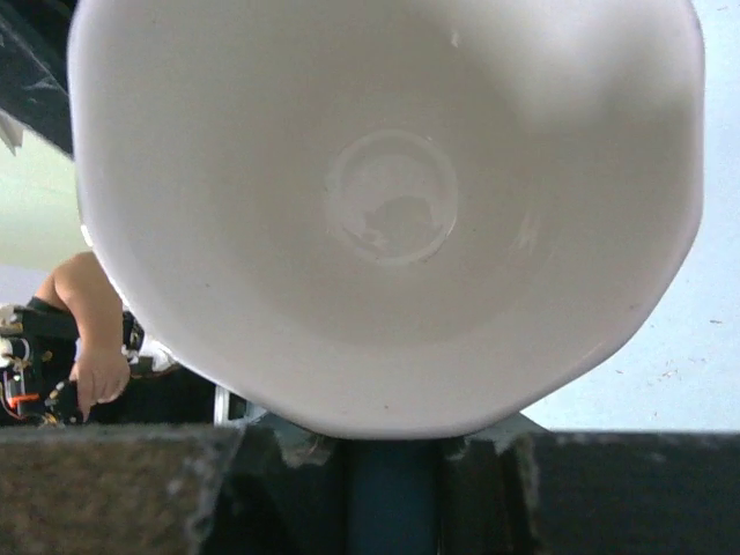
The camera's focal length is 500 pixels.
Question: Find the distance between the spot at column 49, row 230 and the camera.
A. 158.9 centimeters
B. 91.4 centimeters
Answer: A

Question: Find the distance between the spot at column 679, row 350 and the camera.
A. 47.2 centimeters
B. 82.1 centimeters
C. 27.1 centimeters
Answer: C

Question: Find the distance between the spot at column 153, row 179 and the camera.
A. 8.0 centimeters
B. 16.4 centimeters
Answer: A

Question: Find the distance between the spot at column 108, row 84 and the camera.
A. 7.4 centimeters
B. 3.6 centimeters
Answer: A

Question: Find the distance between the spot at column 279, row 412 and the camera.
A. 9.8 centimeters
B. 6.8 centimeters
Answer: B

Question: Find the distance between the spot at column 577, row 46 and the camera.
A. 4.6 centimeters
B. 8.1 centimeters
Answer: B

